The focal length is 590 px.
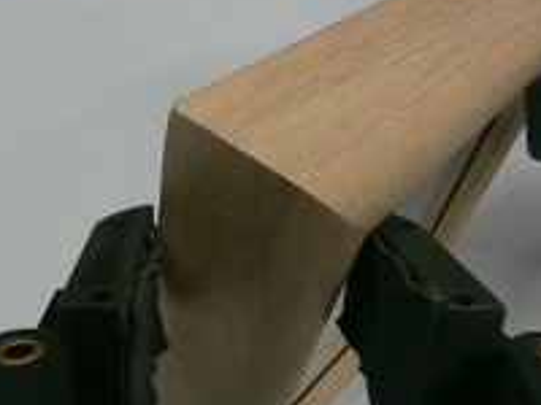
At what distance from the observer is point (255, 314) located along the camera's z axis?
0.090m

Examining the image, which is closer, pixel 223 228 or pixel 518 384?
pixel 518 384

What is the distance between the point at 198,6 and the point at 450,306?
35.1 centimetres

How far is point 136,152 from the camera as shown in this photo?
0.263 meters

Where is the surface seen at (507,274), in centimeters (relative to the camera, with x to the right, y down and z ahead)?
(9.5, 3.0, 25.1)

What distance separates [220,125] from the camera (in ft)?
0.267

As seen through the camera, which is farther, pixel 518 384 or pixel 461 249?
pixel 461 249

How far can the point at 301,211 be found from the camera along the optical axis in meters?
0.077

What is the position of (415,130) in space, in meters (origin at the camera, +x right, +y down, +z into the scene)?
(0.021, -0.011, 0.091)

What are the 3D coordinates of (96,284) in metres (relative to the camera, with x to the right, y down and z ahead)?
(-0.023, 0.011, 0.074)

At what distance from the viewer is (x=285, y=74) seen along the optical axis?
95 mm

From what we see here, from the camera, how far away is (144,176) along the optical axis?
9.88 inches

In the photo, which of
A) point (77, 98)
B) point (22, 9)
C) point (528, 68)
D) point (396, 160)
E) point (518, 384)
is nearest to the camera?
point (518, 384)

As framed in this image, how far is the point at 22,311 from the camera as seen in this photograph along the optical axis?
188 millimetres

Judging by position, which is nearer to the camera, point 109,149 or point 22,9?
point 109,149

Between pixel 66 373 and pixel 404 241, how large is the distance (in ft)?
0.161

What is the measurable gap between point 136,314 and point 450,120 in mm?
58

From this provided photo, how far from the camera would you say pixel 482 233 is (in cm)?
26.8

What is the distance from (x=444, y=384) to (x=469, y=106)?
5.0 cm

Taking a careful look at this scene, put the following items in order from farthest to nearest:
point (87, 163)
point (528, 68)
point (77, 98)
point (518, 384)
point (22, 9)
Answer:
point (22, 9) → point (77, 98) → point (87, 163) → point (528, 68) → point (518, 384)

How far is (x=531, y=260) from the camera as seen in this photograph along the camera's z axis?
0.261m
